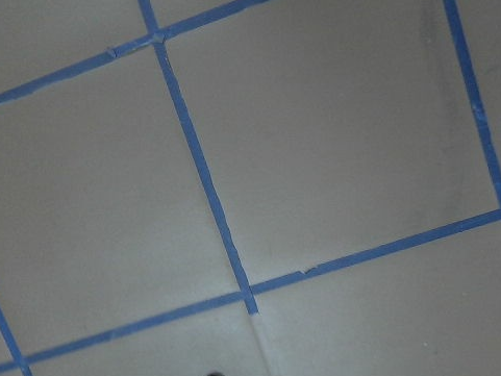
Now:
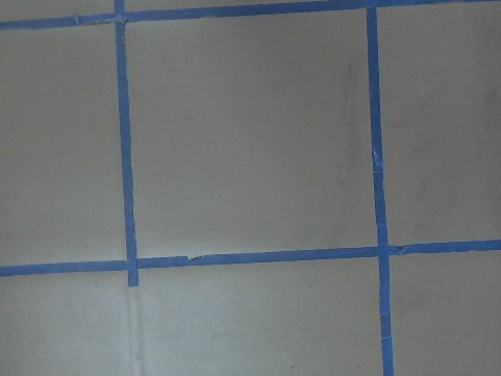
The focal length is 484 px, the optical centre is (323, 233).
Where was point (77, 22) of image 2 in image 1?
[113, 55]
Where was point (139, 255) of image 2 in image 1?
[251, 282]
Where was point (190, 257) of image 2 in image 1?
[303, 271]
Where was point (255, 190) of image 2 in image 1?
[352, 183]
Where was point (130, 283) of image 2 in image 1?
[250, 311]
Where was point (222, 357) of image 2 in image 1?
[362, 360]
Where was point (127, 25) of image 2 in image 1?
[166, 43]
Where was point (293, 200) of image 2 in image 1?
[395, 183]
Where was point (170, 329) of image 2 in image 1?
[302, 346]
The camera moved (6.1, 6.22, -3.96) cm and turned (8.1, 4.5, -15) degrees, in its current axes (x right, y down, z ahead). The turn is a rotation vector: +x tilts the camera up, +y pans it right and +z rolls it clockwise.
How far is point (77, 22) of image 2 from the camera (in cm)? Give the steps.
Match in image 1: (113, 55)
Lens distortion: small
Without the rotation = (113, 55) rotated by (-8.1, -4.5, 15) degrees = (123, 73)
Parallax in y = 73 − 22 = 51 px
Pixels from centre = 73 − 233 = -160 px
Depth = (focal length × move down − pixels from centre × move ahead) ÷ parallax = (484 × 6.22 − (-160) × (-3.96)) ÷ 51 = (3010.48 − 633.6) ÷ 51 = 2376.88 ÷ 51 = 46.6 cm
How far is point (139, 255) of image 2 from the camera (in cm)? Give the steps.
Match in image 1: (251, 282)
Lens distortion: small
Without the rotation = (251, 282) rotated by (-8.1, -4.5, 15) degrees = (190, 327)
Parallax in y = 327 − 255 = 72 px
Pixels from centre = 327 − 233 = 94 px
Depth = (focal length × move down − pixels from centre × move ahead) ÷ parallax = (484 × 6.22 − 94 × (-3.96)) ÷ 72 = (3010.48 − (-372.24)) ÷ 72 = 3382.72 ÷ 72 = 47.0 cm
